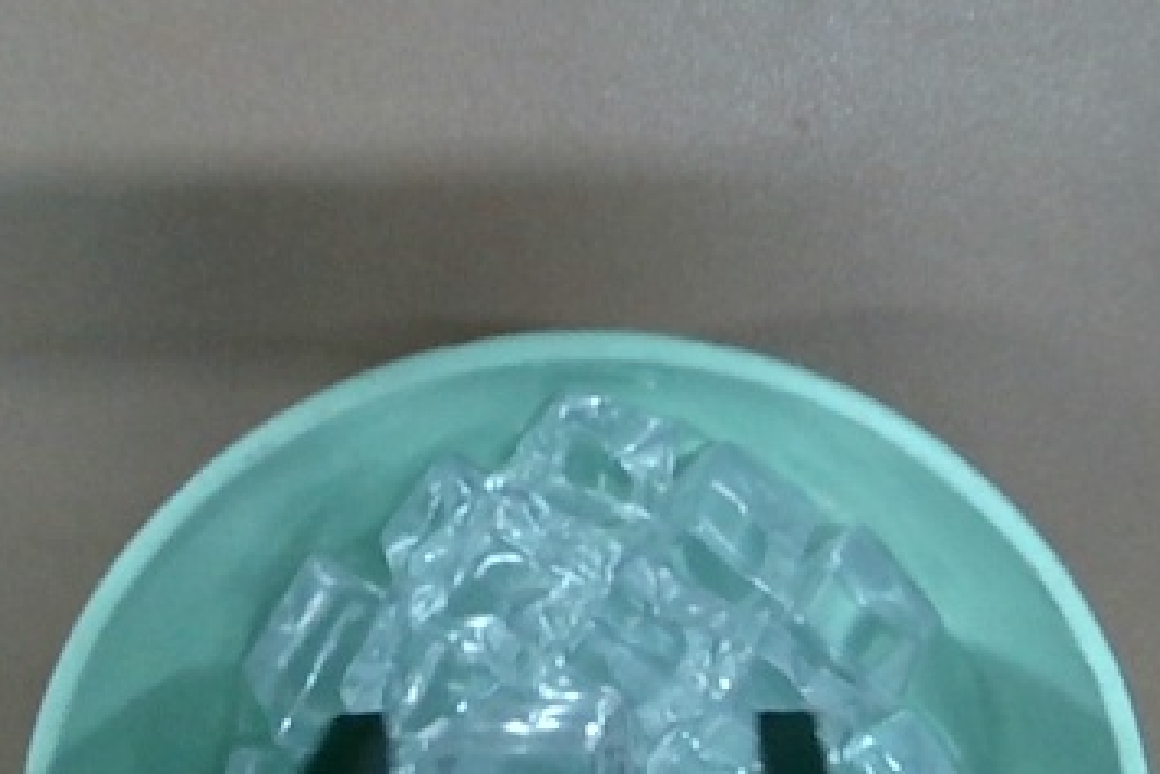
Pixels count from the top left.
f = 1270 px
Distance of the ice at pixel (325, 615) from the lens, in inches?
6.9 inches
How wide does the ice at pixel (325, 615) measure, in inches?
0.5 inches
